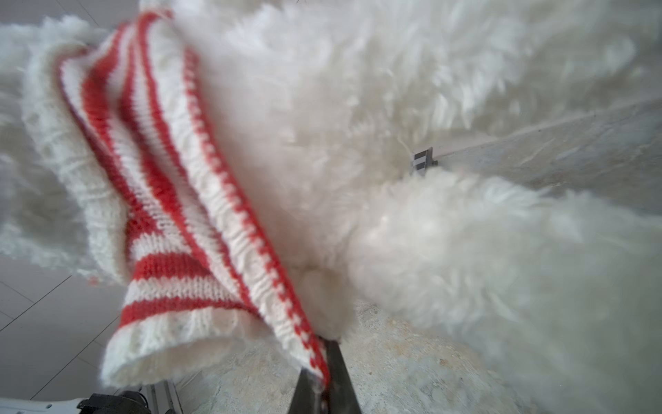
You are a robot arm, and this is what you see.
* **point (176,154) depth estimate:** 6.7 cm
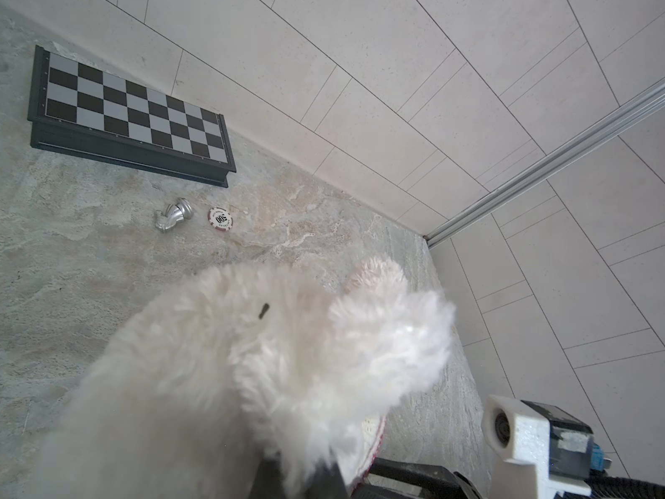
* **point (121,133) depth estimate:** 34.0 cm
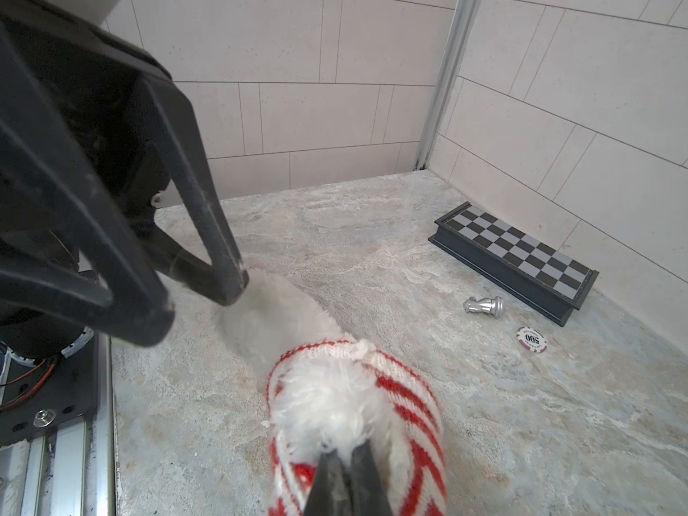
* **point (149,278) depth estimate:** 7.6 cm
